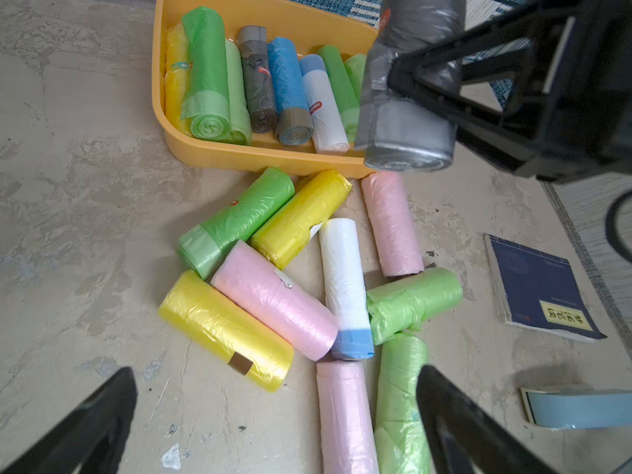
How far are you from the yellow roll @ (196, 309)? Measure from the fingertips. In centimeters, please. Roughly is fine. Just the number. 18
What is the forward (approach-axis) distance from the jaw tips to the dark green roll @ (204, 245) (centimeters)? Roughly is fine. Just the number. 18
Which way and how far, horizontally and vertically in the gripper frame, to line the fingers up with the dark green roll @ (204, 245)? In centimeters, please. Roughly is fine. 7 to the left / 6 down
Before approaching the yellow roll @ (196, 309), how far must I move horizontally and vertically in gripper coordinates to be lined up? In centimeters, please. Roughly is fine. 7 to the left / 10 down
